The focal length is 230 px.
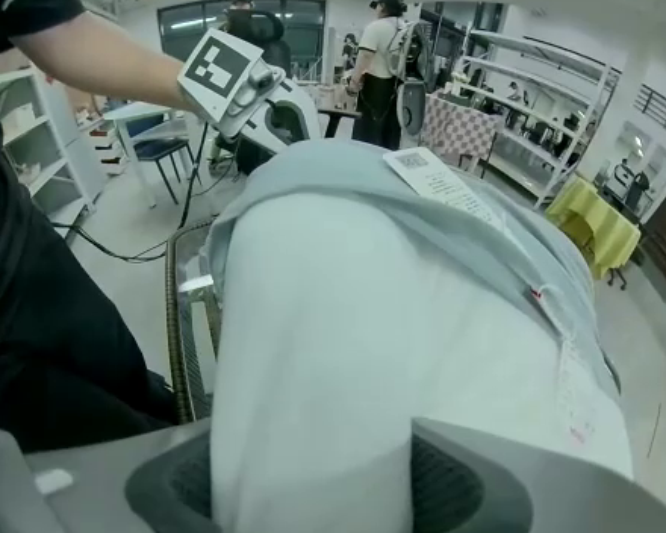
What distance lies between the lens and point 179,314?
0.26 meters

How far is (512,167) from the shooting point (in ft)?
9.35

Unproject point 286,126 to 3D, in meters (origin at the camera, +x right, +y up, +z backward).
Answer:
(-0.058, 0.186, -0.282)

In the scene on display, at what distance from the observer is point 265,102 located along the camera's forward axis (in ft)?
0.81

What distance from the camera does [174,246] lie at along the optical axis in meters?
0.34

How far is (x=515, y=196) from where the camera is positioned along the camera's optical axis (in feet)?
8.08

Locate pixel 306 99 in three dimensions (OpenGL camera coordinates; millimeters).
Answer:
(-30, 207, -256)

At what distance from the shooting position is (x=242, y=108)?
0.795 feet

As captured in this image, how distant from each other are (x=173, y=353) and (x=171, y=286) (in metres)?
0.11

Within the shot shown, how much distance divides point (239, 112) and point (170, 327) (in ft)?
0.91

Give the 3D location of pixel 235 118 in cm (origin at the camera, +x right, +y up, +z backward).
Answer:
(-11.3, 18.0, -24.4)

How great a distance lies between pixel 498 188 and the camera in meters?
2.52

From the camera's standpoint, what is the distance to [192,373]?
0.712 ft

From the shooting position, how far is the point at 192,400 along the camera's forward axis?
0.19m
